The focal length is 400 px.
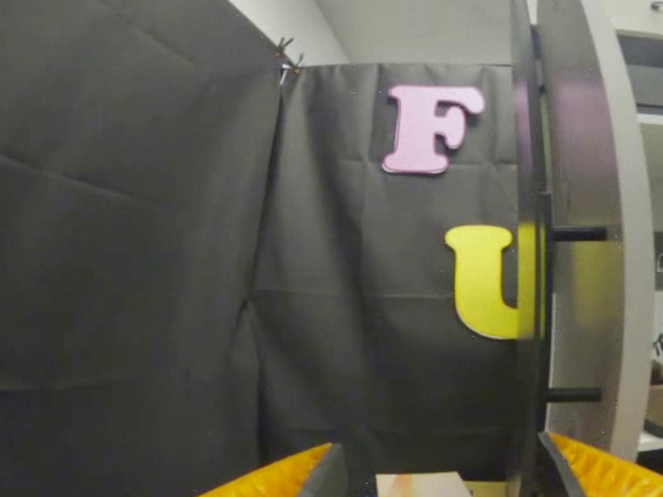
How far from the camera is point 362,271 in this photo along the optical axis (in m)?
1.04

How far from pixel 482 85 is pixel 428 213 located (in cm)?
54.9

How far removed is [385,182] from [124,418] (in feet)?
3.10

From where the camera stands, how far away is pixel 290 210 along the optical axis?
1.11 m

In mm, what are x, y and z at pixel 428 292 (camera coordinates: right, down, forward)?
(248, 129, 984)

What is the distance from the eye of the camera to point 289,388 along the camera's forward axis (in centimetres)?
98.5

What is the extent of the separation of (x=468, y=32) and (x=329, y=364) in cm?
270.2

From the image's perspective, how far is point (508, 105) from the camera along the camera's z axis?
107.7 centimetres

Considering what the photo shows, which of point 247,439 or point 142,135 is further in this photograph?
point 247,439

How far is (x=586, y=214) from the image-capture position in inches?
8.95

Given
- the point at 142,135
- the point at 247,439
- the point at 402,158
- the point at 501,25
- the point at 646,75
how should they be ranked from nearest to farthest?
1. the point at 646,75
2. the point at 142,135
3. the point at 247,439
4. the point at 402,158
5. the point at 501,25

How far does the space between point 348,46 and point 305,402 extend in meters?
2.92

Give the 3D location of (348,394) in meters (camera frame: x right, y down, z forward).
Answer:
(0.029, 0.426, 0.958)

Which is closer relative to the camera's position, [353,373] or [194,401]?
[194,401]

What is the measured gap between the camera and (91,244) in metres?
0.65

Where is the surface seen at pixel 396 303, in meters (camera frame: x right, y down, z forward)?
(0.165, 0.161, 0.997)

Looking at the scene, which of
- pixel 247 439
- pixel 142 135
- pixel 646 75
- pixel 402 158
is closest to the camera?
pixel 646 75

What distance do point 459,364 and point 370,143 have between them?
76.0 centimetres

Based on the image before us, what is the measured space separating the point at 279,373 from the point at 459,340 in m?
0.48

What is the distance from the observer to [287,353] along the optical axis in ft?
3.31

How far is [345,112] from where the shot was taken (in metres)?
1.19

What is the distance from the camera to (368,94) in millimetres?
1201
